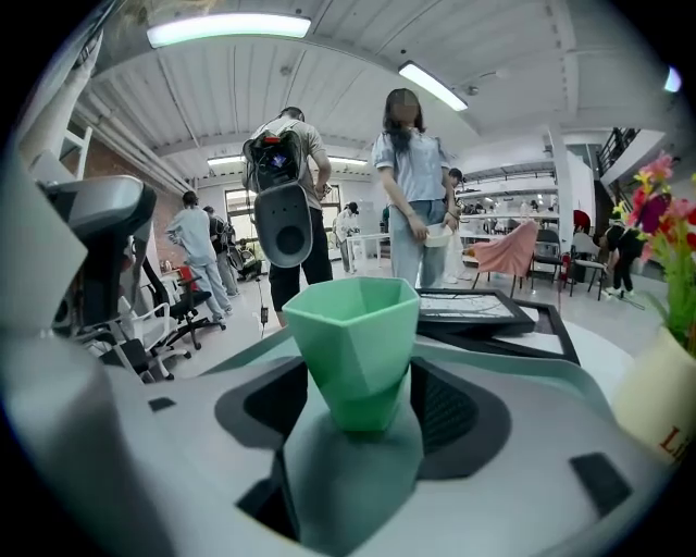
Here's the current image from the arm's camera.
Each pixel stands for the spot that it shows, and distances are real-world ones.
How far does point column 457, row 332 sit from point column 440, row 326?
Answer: approx. 2 cm
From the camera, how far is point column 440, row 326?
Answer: approx. 19 cm
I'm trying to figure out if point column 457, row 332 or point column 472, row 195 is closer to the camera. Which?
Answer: point column 457, row 332
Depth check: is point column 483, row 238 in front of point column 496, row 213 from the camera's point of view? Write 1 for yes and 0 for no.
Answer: 0
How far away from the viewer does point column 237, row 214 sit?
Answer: approx. 405 cm
